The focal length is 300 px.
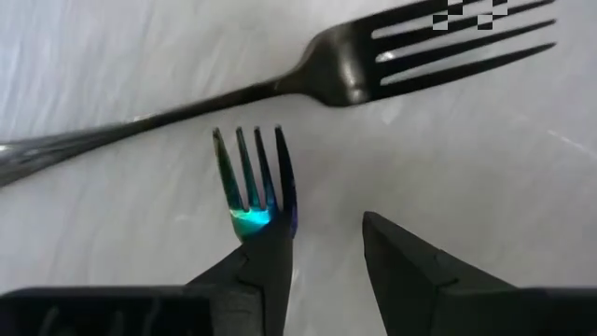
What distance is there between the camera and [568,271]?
0.120m

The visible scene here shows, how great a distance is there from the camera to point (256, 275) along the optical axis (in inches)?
2.41

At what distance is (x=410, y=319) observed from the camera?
70mm

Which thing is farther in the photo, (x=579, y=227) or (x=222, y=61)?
(x=579, y=227)

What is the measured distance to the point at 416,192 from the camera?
108 millimetres

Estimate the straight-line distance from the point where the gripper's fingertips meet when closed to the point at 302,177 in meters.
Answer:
0.020

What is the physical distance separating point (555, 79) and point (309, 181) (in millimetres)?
87

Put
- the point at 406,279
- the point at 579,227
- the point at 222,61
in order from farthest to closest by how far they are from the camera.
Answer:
1. the point at 579,227
2. the point at 222,61
3. the point at 406,279

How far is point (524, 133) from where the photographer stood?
0.102 metres

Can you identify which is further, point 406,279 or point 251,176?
point 251,176

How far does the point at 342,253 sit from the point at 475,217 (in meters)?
0.051

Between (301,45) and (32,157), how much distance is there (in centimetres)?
9.5

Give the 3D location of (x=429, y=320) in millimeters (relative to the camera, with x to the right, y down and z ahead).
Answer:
(26, 31, 62)

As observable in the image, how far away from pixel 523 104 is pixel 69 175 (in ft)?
0.505

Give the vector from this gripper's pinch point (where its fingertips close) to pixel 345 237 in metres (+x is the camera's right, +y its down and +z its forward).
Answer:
(0.006, 0.006, 0.003)

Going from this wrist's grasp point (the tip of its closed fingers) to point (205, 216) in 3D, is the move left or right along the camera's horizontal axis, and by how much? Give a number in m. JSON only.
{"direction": "left", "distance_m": 0.044}

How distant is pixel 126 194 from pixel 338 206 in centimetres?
7.4

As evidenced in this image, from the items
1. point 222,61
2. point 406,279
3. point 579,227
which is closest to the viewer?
point 406,279

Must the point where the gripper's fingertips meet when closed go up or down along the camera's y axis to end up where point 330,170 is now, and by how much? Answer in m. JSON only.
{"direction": "up", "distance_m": 0.019}

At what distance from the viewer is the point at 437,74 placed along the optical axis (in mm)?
95

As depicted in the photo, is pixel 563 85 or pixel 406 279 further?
pixel 563 85

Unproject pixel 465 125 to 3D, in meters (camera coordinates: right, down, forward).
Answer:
(0.055, -0.015, 0.101)

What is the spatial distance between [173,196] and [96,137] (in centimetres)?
3.1

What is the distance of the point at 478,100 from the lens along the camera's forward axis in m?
0.098

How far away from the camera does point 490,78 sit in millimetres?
96

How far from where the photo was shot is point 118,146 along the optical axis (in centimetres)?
9.9

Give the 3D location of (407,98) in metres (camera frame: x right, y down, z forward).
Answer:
(0.034, -0.023, 0.097)
